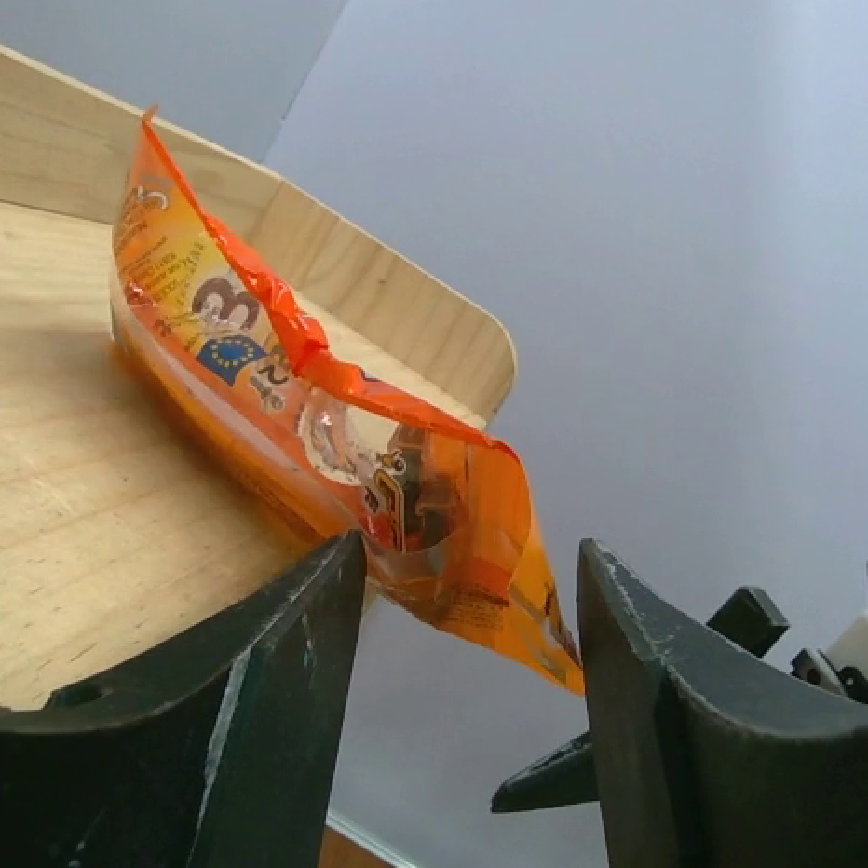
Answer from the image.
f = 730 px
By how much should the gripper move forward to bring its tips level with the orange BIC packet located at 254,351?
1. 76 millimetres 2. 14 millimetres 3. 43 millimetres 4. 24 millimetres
3
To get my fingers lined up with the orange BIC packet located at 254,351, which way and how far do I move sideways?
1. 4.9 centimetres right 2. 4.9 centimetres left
2
